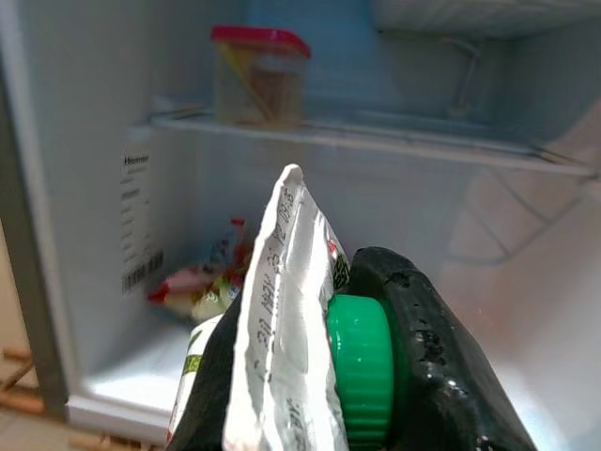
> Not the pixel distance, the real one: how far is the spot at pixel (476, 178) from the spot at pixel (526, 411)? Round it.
Roughly 8 inches.
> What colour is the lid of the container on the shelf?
The lid of the container on the shelf is red.
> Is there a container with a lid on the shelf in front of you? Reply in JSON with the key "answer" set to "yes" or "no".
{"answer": "yes"}
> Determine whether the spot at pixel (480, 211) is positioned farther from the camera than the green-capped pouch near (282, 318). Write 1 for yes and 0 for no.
1
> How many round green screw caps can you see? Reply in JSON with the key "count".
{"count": 1}
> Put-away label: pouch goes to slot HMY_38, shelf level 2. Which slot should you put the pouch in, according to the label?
The pouch should go in slot HMY_38.
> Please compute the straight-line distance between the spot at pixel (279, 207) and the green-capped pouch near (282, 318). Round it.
Roughly 1 inch.
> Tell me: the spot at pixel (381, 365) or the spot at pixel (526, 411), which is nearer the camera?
The spot at pixel (381, 365).
